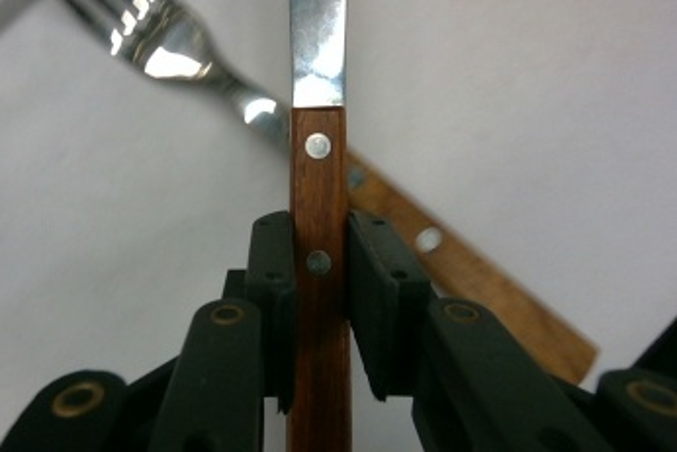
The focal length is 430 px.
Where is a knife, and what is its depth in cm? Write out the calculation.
Location: (319, 413)
Endpoints: (292, 217), (345, 217)
Span in the image = 345 - 292 = 53 px
Actual span ≈ 1.1 cm
Distance from the camera = focal length × actual span / span in the image = 430 × 1.1 / 53 = 8.9 cm
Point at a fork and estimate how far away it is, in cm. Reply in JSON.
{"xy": [153, 32], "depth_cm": 12.2}
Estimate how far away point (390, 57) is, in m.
0.128
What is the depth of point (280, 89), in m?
0.126
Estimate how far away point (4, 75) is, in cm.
12.2
